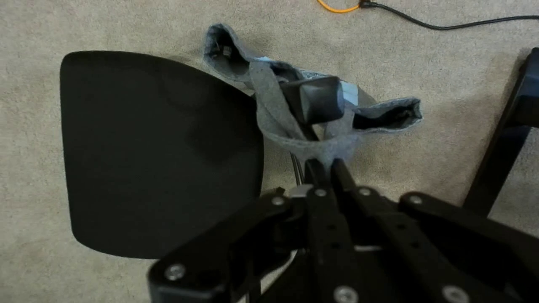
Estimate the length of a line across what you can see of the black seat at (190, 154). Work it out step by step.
True size ≈ 42.0 cm
Opposite edges: (64, 154), (262, 154)
Size in pixels = 262 - 64 = 198 px
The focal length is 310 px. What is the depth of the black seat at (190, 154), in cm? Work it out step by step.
Distance from the camera = focal length * true size / size in pixels = 310 * 42.0 / 198 = 65.8 cm
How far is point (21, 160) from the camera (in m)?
1.211
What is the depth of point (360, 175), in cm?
109.6
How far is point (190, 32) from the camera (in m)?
1.027
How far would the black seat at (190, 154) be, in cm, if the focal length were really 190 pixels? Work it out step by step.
Distance from the camera = focal length * true size / size in pixels = 190 * 42.0 / 198 = 40.3 cm
